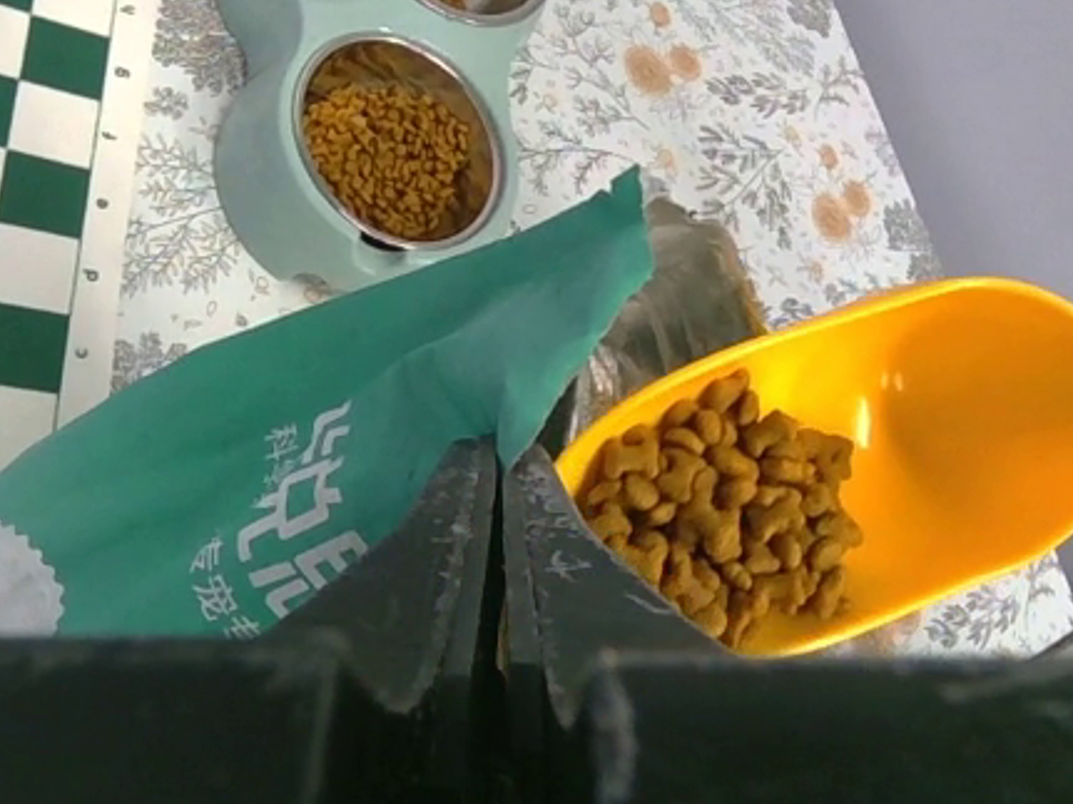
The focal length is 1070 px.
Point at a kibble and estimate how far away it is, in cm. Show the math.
Pixel: (708, 501)
Endpoints: (653, 427), (845, 597)
Size in the image = √((845 − 653)² + (597 − 427)²) = 256 px
Physical size ≈ 4.9 cm
Depth = focal length × physical size / size in the image = 1070 × 4.9 / 256 = 20.5 cm
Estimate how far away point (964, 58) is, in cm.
84.7
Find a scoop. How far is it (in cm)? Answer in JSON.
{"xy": [994, 397], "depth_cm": 21.7}
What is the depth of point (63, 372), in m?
0.47
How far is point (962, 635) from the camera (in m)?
0.73
